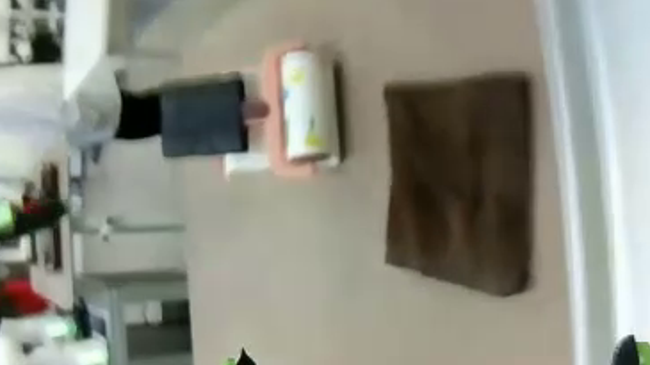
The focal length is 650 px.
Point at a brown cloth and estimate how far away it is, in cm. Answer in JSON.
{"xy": [460, 214], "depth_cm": 47.8}
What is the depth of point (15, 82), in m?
2.184
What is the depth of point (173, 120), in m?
0.626
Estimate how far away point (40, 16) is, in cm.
496.6
